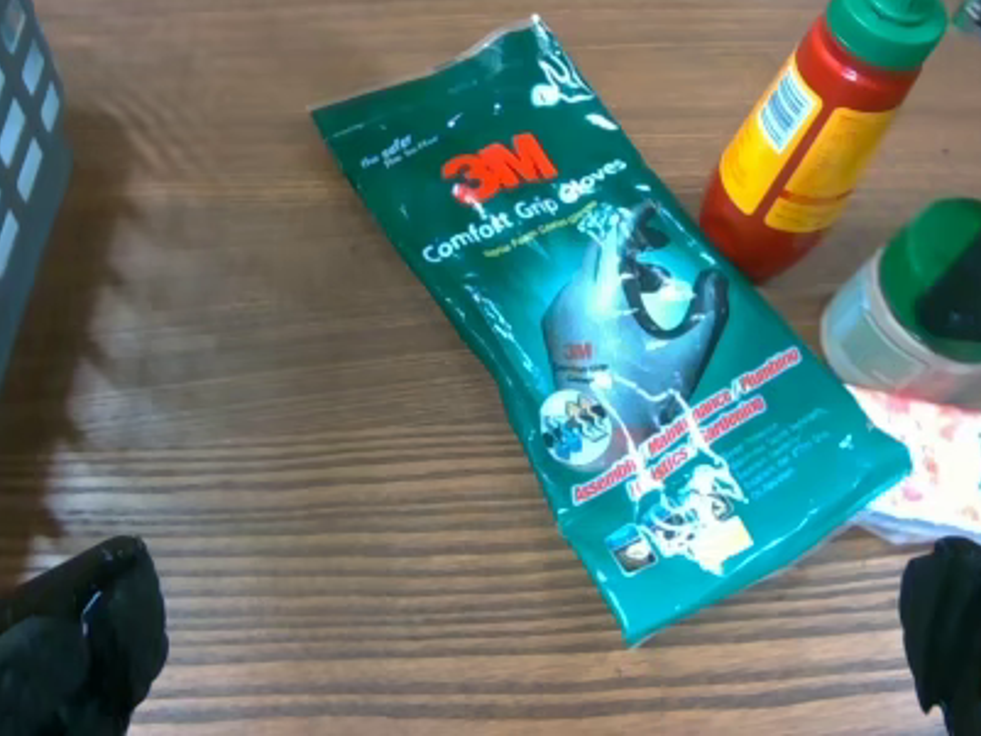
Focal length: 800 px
Would pushing the packet at [708, 453] to the right, as seen from the camera, move it toward the small jar at [889, 355]? -> Yes
To close the gap between the small jar at [889, 355] and the packet at [708, 453] by moving only the small jar at [889, 355], which way should the arm slide it in the image, left or right? -> Left
